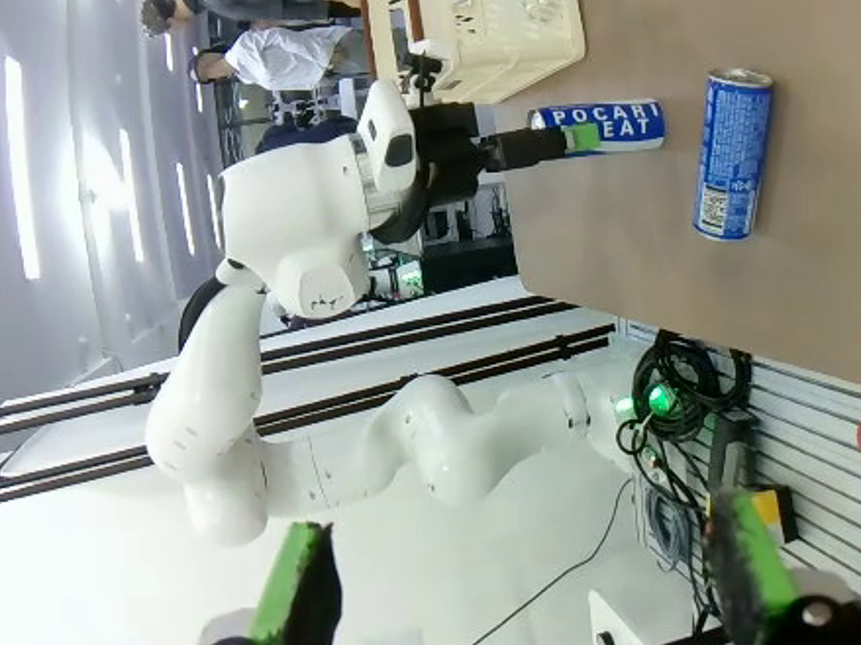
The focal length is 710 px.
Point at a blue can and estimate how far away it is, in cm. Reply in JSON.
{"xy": [738, 93], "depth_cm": 50.0}
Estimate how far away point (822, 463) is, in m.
0.754
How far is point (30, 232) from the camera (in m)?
2.965
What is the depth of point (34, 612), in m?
1.500
